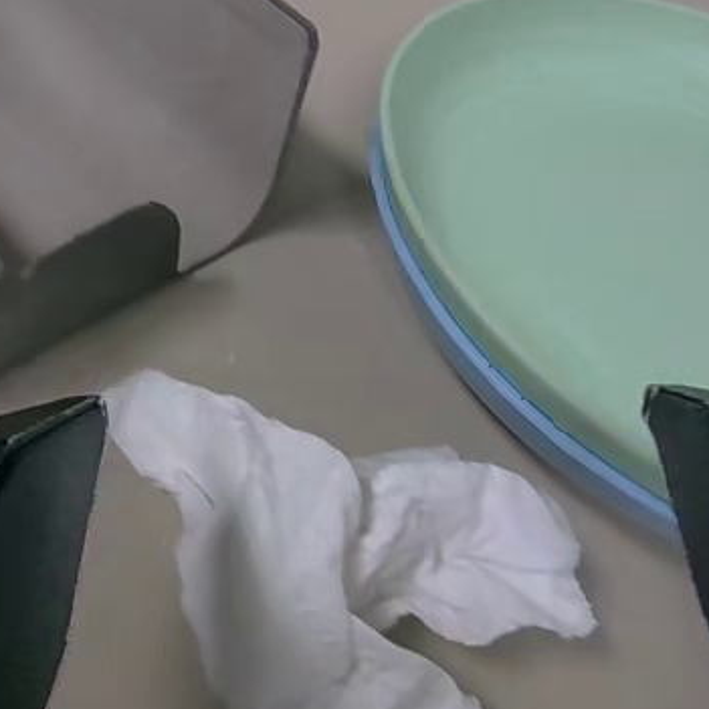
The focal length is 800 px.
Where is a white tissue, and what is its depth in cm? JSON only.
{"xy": [310, 548], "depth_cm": 12.2}
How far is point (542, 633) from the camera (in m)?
0.15
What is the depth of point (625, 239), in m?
0.21
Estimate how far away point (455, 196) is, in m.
0.20
